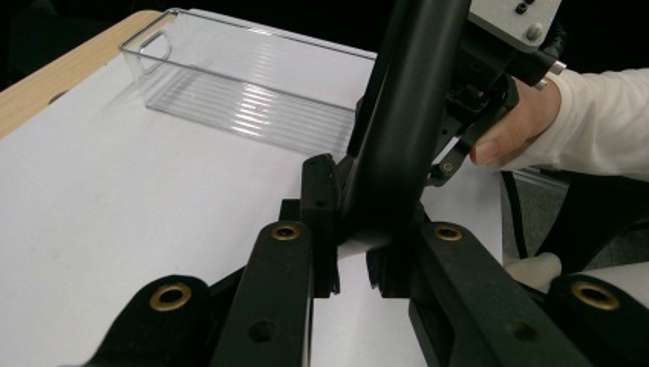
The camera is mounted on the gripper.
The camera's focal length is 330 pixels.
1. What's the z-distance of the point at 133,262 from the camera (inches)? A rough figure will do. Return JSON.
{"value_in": 11}
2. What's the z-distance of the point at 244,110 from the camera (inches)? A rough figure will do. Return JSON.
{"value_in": 15}
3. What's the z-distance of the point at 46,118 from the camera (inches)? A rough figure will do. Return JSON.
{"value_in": 14}
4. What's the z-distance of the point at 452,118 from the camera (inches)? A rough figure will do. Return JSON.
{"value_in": 8}
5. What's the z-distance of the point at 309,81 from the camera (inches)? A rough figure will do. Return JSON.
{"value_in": 17}
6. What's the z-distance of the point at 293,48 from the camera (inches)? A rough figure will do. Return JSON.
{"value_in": 19}
